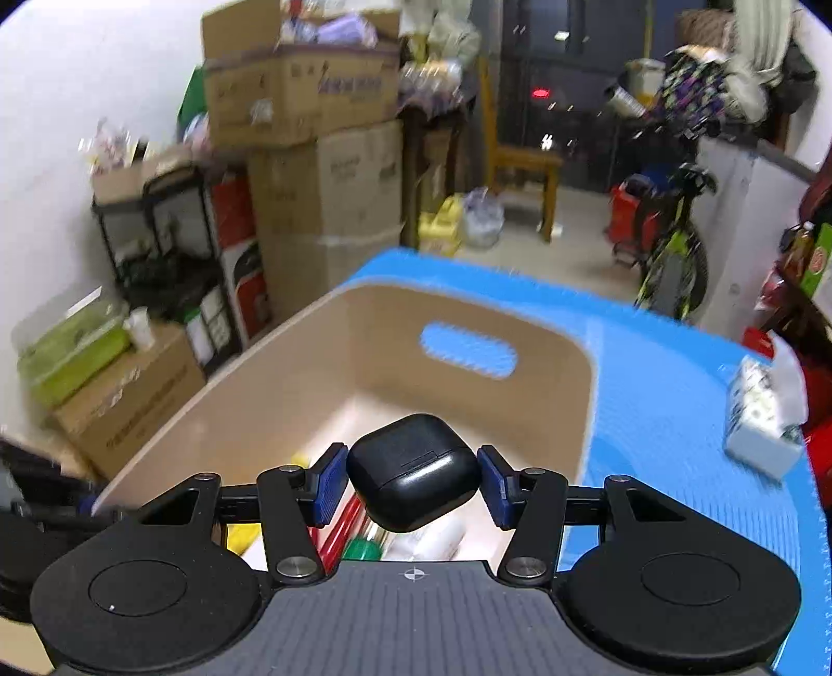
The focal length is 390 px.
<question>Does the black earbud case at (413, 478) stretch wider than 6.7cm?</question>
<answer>No</answer>
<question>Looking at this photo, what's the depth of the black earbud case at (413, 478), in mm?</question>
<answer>118mm</answer>
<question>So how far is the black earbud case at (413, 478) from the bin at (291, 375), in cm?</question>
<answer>18.6cm</answer>
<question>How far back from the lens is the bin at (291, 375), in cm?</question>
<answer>27.9cm</answer>
